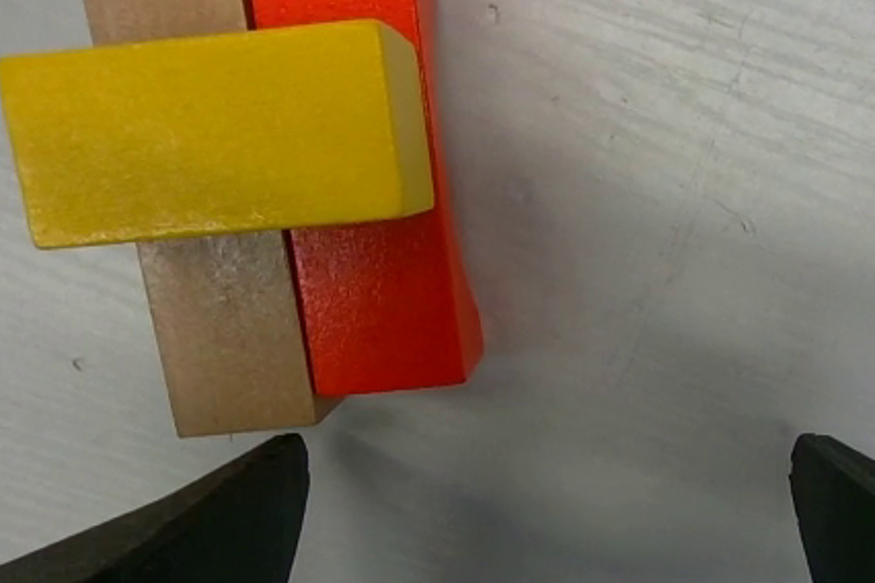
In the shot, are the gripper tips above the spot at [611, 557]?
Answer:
Yep
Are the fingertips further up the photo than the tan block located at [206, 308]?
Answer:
Nope
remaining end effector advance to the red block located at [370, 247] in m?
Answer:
Approx. 0.011 m
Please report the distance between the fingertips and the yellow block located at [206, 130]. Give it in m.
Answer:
Approx. 0.079 m
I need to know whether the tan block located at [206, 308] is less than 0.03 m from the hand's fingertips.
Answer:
Nope
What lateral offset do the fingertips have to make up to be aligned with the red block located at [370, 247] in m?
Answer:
Left 0.029 m
